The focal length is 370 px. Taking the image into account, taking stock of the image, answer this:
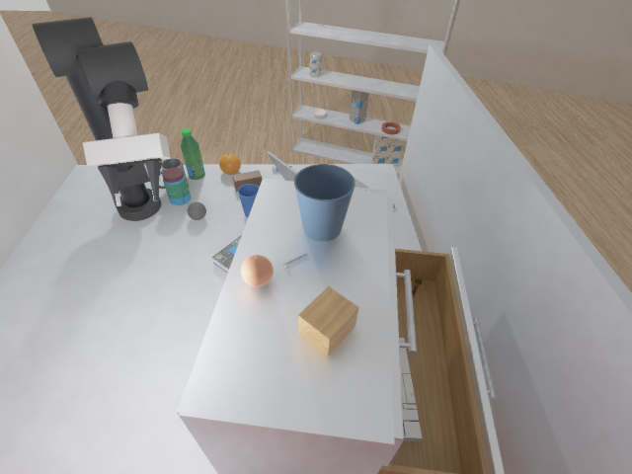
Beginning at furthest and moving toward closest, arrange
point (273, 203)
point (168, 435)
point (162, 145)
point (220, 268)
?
1. point (220, 268)
2. point (162, 145)
3. point (168, 435)
4. point (273, 203)

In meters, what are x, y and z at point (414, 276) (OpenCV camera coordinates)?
(0.222, 0.088, 0.834)

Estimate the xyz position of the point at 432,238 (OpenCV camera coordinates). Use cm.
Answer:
(34.8, 0.4, 110.4)

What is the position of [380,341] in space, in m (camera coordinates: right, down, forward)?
(0.083, 0.134, 0.474)

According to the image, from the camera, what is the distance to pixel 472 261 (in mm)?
848

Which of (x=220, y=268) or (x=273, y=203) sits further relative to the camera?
(x=220, y=268)

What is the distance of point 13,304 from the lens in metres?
0.916

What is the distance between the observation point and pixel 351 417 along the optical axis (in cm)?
40.8

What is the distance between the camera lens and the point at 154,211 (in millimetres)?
1150

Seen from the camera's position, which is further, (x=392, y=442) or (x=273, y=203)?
(x=273, y=203)

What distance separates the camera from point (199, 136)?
263.8cm

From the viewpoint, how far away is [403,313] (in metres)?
0.777

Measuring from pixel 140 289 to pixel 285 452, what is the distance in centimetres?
66.2

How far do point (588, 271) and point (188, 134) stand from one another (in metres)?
1.103

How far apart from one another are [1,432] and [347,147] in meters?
2.278

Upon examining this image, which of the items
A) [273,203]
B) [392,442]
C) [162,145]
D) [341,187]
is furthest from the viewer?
[162,145]

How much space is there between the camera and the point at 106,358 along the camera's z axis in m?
0.823

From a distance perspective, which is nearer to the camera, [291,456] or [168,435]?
[291,456]

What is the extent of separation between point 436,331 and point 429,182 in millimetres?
527

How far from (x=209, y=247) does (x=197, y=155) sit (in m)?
0.356

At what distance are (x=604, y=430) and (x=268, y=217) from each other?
0.565m

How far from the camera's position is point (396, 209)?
3.951ft

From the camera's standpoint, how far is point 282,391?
42.6 cm
